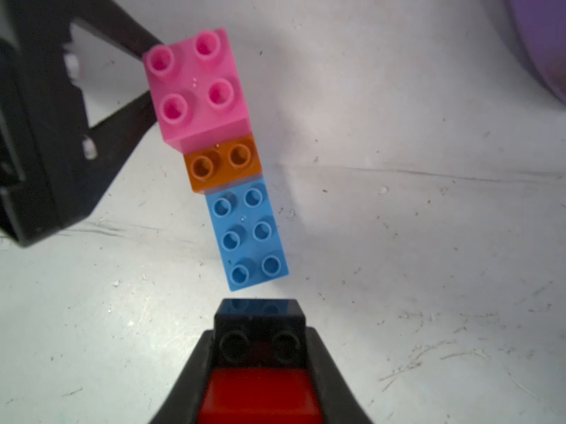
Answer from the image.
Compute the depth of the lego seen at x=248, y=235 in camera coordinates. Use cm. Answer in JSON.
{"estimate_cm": 11.6}
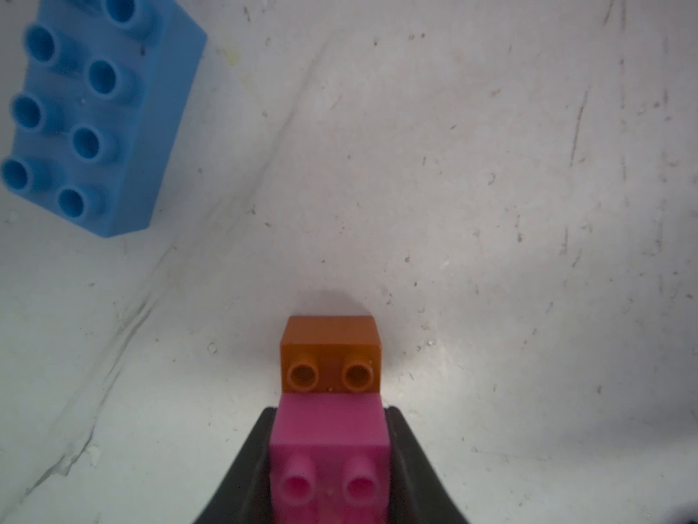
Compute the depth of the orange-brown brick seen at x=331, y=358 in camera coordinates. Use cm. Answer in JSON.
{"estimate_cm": 9.0}
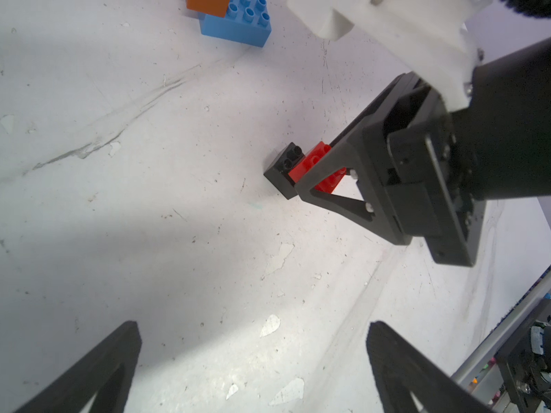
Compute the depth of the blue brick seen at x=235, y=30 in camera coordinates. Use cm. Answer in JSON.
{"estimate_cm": 20.8}
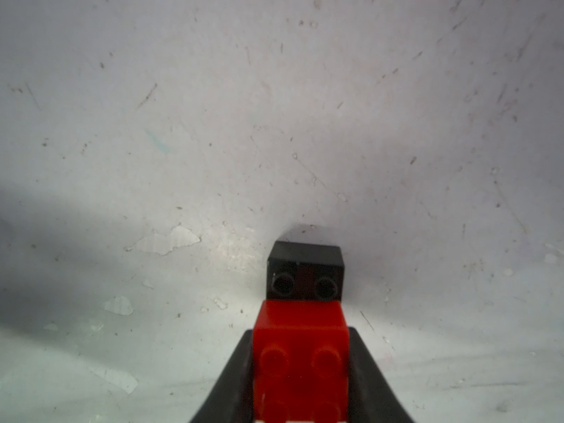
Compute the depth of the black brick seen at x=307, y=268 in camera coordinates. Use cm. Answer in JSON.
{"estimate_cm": 9.5}
